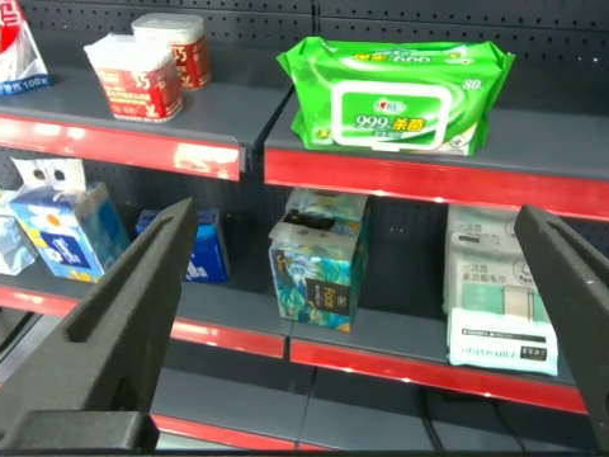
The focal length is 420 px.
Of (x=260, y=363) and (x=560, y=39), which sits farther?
(x=260, y=363)

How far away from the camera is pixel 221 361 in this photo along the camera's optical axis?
1.059 metres

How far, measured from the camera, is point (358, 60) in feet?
1.305

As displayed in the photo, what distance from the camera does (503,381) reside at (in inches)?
25.92

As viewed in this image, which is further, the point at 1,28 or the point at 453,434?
the point at 453,434

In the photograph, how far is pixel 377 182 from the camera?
456 millimetres

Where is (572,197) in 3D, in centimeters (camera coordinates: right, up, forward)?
(28.0, 3.2, 42.0)

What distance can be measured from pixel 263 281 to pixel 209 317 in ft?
0.408

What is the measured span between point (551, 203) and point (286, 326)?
0.473 m

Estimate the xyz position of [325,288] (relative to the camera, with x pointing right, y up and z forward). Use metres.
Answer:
(0.035, -0.097, 0.666)

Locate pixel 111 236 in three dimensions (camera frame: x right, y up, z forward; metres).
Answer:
(-0.352, -0.016, 0.787)

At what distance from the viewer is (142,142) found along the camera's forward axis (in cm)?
49.8

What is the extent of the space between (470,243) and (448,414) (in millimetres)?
472

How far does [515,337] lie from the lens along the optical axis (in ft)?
2.185

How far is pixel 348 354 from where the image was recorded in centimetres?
70.2

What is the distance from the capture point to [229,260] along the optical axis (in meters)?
0.872

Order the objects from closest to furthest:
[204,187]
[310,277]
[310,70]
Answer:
[310,70] → [310,277] → [204,187]

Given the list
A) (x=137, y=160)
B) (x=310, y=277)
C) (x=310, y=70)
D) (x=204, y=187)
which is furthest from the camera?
(x=204, y=187)

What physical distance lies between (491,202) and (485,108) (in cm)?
9.9

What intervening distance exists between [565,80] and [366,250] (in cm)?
41.1

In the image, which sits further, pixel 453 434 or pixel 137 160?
pixel 453 434

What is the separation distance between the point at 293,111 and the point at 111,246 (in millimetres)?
466

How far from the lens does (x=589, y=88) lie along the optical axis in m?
0.559
